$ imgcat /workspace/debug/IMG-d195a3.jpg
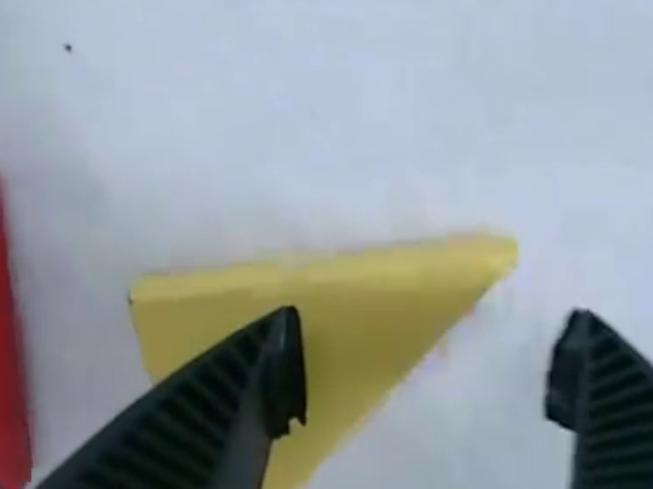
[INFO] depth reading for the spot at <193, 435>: 10.1 centimetres.
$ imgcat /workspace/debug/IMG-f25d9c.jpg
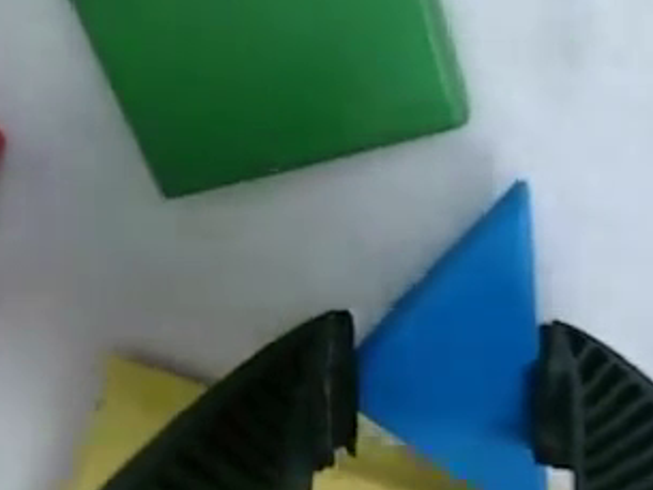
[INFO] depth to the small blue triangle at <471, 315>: 11.5 centimetres.
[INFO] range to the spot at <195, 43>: 10.4 centimetres.
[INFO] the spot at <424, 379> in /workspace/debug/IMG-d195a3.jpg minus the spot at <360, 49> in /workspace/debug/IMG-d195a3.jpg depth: 2.3 centimetres.
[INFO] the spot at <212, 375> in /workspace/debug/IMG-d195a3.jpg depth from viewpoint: 11.3 centimetres.
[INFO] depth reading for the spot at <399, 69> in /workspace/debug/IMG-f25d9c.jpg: 10.1 centimetres.
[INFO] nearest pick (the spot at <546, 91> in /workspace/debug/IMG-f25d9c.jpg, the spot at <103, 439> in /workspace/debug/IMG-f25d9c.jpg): The spot at <546, 91> in /workspace/debug/IMG-f25d9c.jpg.
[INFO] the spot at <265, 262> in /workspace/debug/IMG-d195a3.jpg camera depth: 14.4 centimetres.
